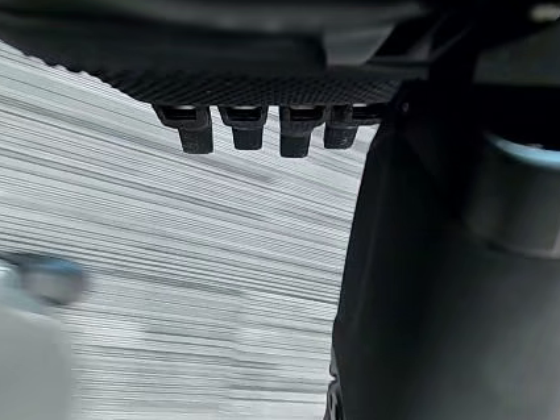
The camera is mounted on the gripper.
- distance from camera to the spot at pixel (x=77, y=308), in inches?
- Close to 21.0 inches.
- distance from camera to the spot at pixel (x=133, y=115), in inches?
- Close to 23.3 inches.
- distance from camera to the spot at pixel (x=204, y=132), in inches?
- Close to 5.8 inches.
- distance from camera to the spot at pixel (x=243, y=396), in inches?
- Close to 25.1 inches.
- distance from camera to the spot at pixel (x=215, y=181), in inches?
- Close to 25.4 inches.
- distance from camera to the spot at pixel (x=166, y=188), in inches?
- Close to 23.8 inches.
